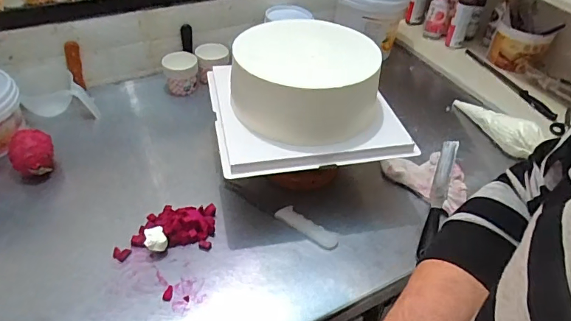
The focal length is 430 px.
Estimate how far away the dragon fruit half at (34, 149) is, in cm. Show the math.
Endpoints: (30, 128), (30, 176)
Actual span: about 9.1 cm
Span in pixels = 176 - 128 = 48 px
Distance from the camera = focal length * actual span / span in pixels = 430 * 9.1 / 48 = 81.5 cm
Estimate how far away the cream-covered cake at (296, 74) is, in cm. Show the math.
Endpoints: (230, 80), (379, 80)
Actual span: about 27.1 cm
Span in pixels = 379 - 230 = 149 px
Distance from the camera = focal length * actual span / span in pixels = 430 * 27.1 / 149 = 78.2 cm
